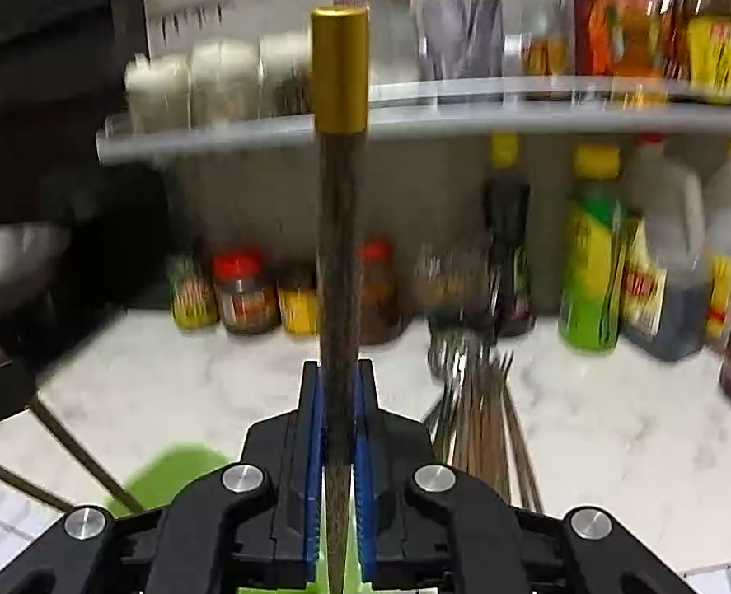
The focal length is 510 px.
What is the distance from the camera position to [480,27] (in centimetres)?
45.8

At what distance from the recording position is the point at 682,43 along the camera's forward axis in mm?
412

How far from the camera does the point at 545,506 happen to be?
1.224 feet

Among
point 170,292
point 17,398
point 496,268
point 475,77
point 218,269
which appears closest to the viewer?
point 17,398

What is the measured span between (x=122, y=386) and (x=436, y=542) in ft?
2.00

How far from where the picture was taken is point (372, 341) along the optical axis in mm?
638

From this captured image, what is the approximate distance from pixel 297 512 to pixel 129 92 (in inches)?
23.50

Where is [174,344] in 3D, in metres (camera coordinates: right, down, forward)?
(-0.269, 0.071, 0.682)

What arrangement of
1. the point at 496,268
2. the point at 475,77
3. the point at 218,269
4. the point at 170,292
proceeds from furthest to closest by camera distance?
the point at 170,292 > the point at 218,269 > the point at 496,268 > the point at 475,77

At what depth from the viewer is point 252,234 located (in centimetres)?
69.5

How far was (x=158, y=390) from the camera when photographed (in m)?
0.57

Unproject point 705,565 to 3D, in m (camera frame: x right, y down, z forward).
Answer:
(0.257, 0.207, 0.278)

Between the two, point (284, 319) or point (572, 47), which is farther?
point (284, 319)

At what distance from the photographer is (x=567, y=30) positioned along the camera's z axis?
469mm

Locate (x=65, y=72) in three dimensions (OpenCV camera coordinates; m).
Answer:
(-0.437, -0.321, 0.593)

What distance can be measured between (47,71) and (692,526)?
94.8 cm

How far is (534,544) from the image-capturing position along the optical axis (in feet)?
0.23

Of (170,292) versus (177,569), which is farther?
(170,292)

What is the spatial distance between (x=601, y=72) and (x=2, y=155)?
2.968 ft

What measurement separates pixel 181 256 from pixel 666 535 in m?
0.66

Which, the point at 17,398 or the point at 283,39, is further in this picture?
the point at 283,39

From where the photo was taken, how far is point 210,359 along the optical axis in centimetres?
63.9

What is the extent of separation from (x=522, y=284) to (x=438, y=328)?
11.8 cm
